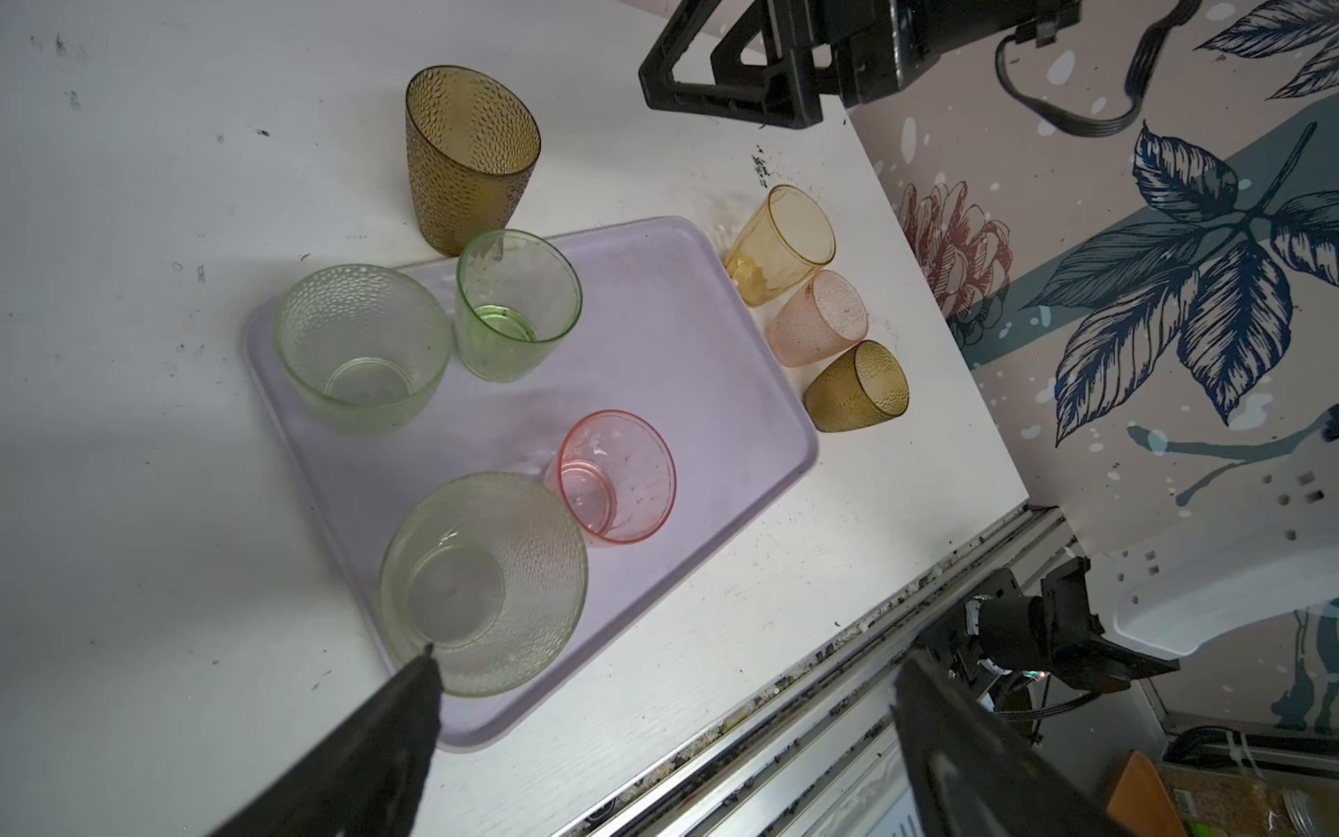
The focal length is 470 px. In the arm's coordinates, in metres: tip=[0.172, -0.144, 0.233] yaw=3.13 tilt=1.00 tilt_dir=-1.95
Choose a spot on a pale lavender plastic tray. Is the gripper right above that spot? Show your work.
Pale lavender plastic tray: pixel (667, 356)
Spot straight below the gripper: (521, 665)
Gap right in the picture ≈ 0.127 m
Gap up in the picture ≈ 0.223 m
Picture right, in the arm's axes = (cos(yaw), sin(yaw)) = (cos(3.13), sin(3.13)) = (-1.000, 0.012)
Picture up, in the arm's axes = (-sin(yaw), cos(yaw)) = (-0.012, -1.000)
Move = gap right · picture right + gap up · picture up = 0.127 · (-1.000, 0.012) + 0.223 · (-0.012, -1.000) = (-0.130, -0.221) m
Goal = tip + move = (0.172, -0.144) + (-0.130, -0.221) = (0.042, -0.365) m
Distance to move = √((-0.130)² + (-0.221)²) = 0.256 m
Lined up (within 0.02 m)? 0.256 ≥ 0.02, so no
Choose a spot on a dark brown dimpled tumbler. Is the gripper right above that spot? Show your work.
Dark brown dimpled tumbler: pixel (471, 132)
Spot straight below the gripper: (521, 665)
Gap right in the picture ≈ -0.060 m
Gap up in the picture ≈ 0.309 m
Picture right, in the arm's axes = (cos(yaw), sin(yaw)) = (cos(3.13), sin(3.13)) = (-1.000, 0.012)
Picture up, in the arm's axes = (-sin(yaw), cos(yaw)) = (-0.012, -1.000)
Move = gap right · picture right + gap up · picture up = -0.060 · (-1.000, 0.012) + 0.309 · (-0.012, -1.000) = (0.056, -0.310) m
Goal = tip + move = (0.172, -0.144) + (0.056, -0.310) = (0.228, -0.454) m
Distance to move = √(0.056² + (-0.310)²) = 0.315 m
Lined up (within 0.02 m)? 0.315 ≥ 0.02, so no
